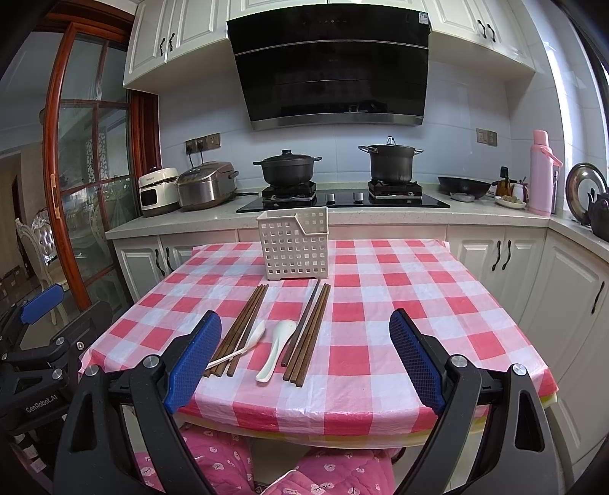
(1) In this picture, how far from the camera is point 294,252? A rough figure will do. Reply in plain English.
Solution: 0.50 m.
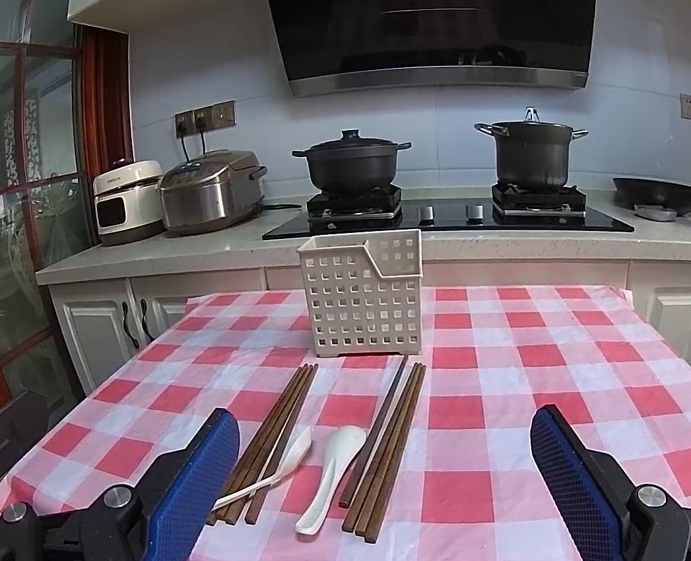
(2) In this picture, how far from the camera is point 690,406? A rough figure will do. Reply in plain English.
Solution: 0.30 m.
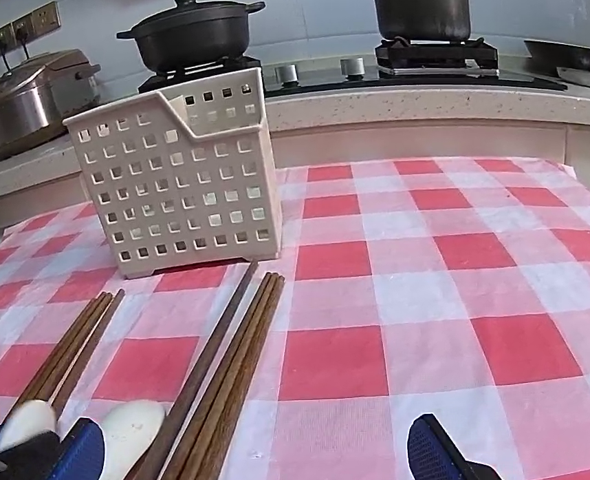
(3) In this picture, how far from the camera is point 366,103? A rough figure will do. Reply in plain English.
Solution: 0.52 m.
